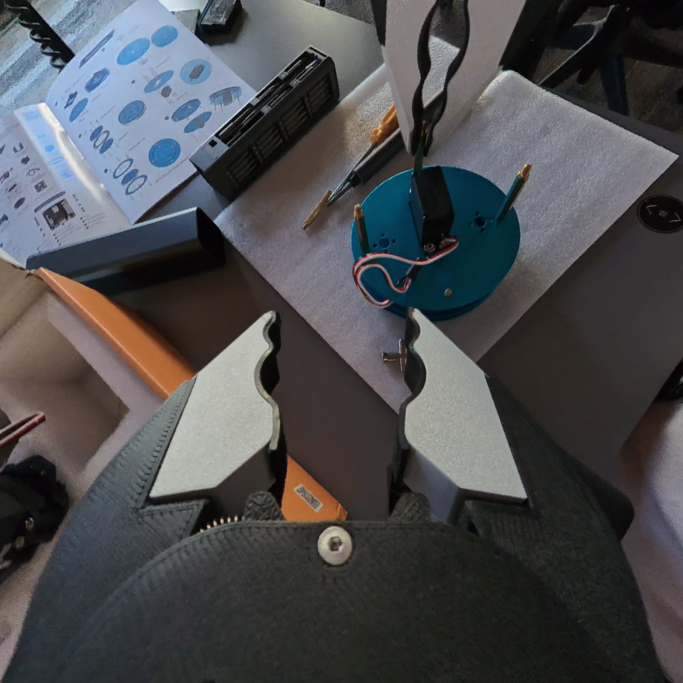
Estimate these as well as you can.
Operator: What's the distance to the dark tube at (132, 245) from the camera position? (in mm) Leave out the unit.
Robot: 269
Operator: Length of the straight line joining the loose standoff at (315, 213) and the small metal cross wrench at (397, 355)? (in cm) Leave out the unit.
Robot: 15.8
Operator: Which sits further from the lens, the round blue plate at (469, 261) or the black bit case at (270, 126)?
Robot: black bit case
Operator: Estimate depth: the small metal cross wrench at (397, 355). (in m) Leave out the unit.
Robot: 0.235
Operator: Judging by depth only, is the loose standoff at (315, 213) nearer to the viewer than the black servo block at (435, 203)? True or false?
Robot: False
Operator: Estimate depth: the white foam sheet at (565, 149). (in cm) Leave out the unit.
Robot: 25.8
